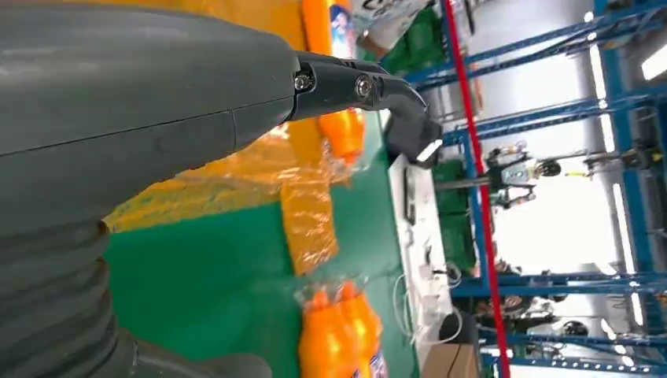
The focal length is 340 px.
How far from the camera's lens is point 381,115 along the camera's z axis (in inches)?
33.93

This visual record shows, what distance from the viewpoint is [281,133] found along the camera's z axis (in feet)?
1.482

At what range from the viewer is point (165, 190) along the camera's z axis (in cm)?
29.0
